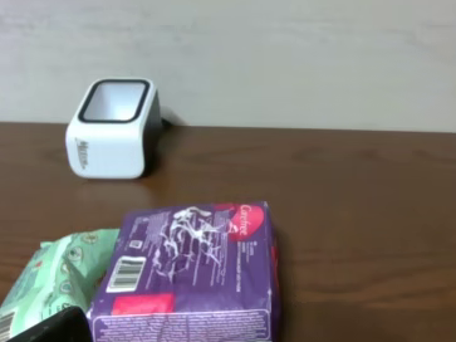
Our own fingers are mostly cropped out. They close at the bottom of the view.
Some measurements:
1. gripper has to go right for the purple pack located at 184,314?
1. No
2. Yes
1. No
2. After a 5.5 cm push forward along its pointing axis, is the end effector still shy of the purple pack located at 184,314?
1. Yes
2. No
1. Yes
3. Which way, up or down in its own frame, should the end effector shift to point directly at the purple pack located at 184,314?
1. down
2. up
1. down
